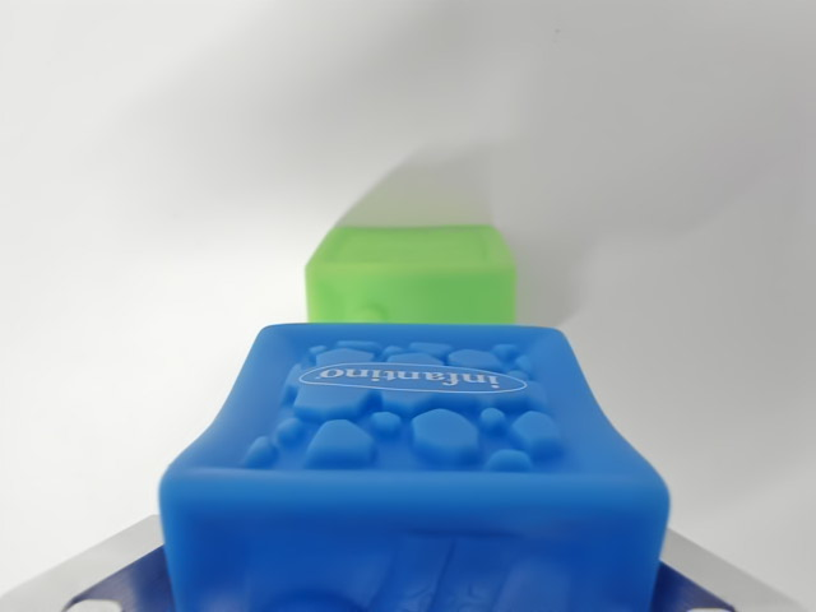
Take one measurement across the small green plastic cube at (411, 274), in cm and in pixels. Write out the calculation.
Physical span ≈ 5.5 cm
Edges: (306, 274), (515, 274)
Span in pixels = 515 − 306 = 209 px
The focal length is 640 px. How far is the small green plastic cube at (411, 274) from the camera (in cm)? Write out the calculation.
Distance from the camera = focal length × physical span ÷ span in pixels = 640 × 5.5 ÷ 209 = 16.8 cm
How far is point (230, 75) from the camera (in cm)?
20.2
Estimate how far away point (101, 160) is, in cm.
20.9
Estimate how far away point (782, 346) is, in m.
0.225
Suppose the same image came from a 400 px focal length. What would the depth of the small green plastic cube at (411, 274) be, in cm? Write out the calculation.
Distance from the camera = focal length × physical span ÷ span in pixels = 400 × 5.5 ÷ 209 = 10.5 cm
